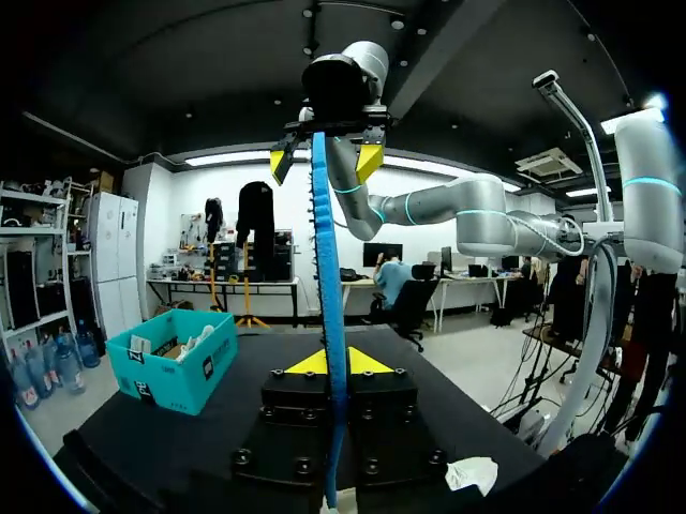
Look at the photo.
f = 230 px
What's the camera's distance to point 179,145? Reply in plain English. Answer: I'd say 2.56 m.
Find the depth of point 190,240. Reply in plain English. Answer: I'd estimate 3.04 m.
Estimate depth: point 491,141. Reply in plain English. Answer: 3.06 m or so.
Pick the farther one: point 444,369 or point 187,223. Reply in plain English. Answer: Point 187,223 sits farther back.
